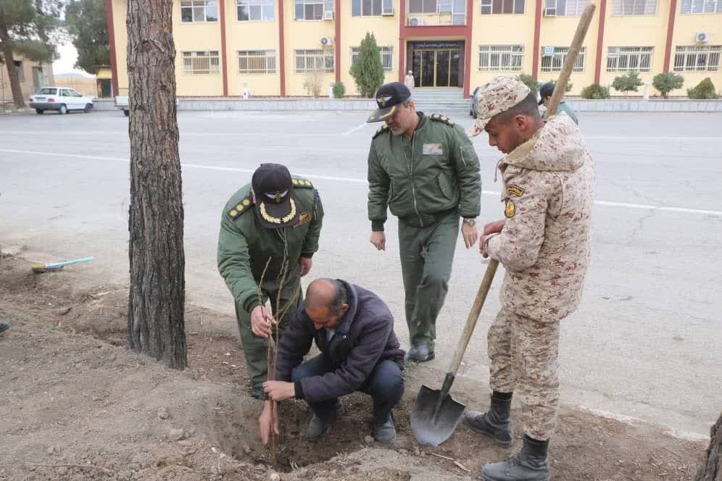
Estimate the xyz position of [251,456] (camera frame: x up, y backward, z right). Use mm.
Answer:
(-1141, -3189, -577)

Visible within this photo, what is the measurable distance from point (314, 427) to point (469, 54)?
35113 millimetres

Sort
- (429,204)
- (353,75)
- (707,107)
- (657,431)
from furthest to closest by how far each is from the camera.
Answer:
(353,75), (707,107), (429,204), (657,431)

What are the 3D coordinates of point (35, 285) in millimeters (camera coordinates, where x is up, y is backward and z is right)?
(-439, -5848, -3160)

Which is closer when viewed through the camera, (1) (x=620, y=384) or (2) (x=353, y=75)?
(1) (x=620, y=384)

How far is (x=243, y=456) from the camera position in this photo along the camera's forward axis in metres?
3.14

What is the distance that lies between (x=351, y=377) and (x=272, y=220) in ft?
3.25

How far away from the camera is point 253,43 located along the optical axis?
37.9 m

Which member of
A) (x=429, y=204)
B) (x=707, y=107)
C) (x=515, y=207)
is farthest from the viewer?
(x=707, y=107)

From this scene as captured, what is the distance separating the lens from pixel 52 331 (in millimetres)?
4223

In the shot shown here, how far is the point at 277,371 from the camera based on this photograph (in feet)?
11.0

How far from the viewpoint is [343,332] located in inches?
122

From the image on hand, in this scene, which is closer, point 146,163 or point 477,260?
point 146,163

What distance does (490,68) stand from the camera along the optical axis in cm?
3609

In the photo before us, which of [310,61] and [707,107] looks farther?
[310,61]

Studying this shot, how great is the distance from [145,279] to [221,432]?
1.13 metres

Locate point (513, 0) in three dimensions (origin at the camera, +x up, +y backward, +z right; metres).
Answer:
(13.89, -34.84, 8.82)

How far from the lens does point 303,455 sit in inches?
132

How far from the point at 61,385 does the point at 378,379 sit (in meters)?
1.75

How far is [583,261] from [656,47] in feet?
123

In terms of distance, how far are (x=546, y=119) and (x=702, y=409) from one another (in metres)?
2.16

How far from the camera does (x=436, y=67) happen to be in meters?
38.2

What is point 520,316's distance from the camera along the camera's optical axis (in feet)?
9.19
